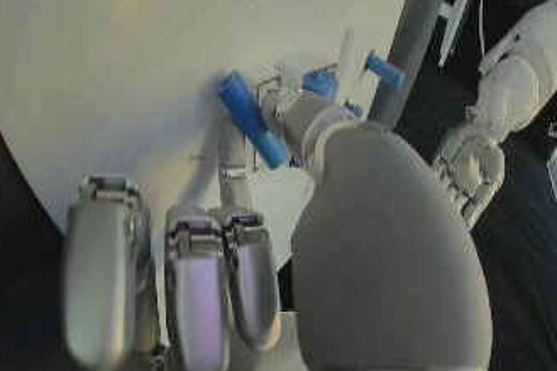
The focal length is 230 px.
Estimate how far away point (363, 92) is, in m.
0.27
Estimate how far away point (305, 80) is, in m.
0.14
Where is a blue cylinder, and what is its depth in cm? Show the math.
Position in the image: (234, 92)
Opposite edges: (225, 79), (279, 165)
Size in pixels = √((279 − 225)² + (165 − 79)²) = 102 px
Physical size ≈ 5.3 cm
Depth = focal length × physical size ÷ size in pixels = 230 × 5.3 ÷ 102 = 12.0 cm
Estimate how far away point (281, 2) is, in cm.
11.6
